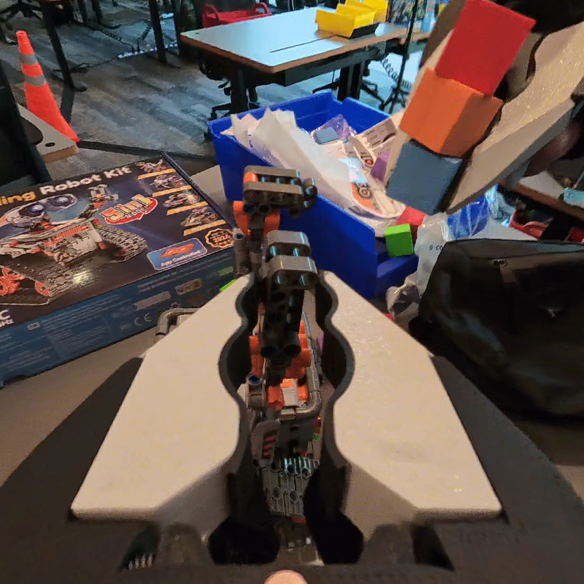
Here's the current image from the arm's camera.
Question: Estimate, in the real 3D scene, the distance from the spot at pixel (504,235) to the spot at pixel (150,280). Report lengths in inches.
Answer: 17.8 inches

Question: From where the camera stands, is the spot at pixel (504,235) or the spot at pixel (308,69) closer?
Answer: The spot at pixel (504,235)

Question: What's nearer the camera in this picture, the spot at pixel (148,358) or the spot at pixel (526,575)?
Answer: The spot at pixel (526,575)

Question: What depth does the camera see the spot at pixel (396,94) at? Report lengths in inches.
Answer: 118.8 inches

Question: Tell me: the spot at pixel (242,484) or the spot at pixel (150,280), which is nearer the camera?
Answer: The spot at pixel (242,484)

